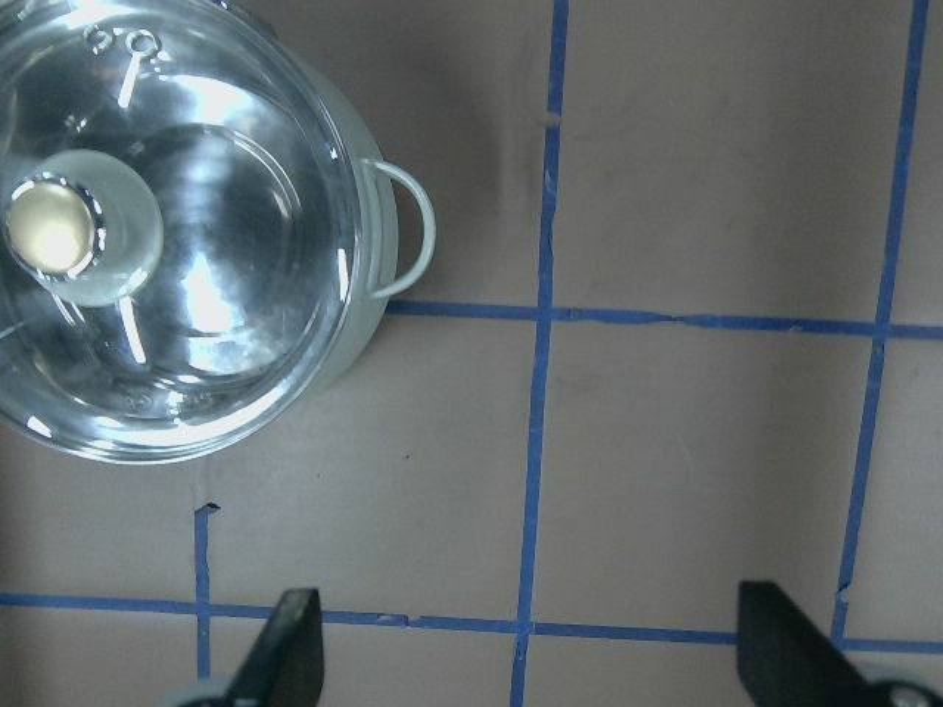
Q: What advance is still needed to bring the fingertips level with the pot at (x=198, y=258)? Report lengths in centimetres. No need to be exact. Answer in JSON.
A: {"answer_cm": 22}
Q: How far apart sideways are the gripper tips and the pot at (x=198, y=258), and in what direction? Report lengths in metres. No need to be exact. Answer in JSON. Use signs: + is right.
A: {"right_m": -0.16}
